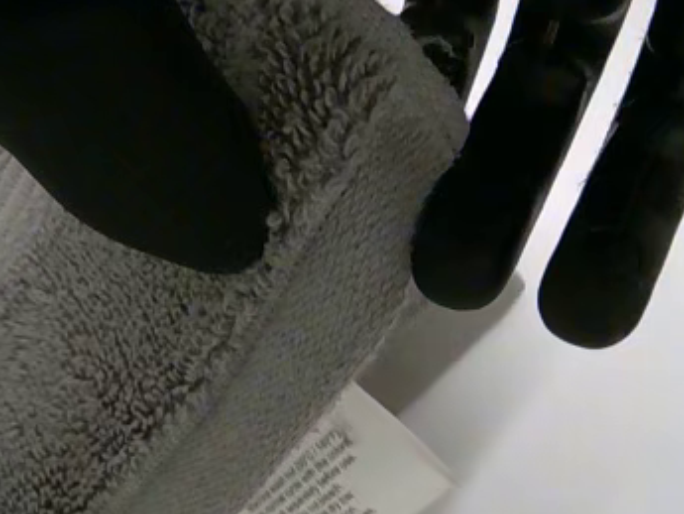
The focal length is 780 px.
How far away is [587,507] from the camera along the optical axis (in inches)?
9.56

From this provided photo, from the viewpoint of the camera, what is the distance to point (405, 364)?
0.249 metres

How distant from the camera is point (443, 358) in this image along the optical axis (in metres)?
0.256

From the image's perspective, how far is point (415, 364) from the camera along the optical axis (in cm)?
25.0

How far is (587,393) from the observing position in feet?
0.893

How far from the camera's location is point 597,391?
0.901 feet

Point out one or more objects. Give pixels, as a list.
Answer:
- towel [117, 429]

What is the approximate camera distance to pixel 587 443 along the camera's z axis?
0.848ft

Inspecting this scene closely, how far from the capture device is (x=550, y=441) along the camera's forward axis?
0.253 m
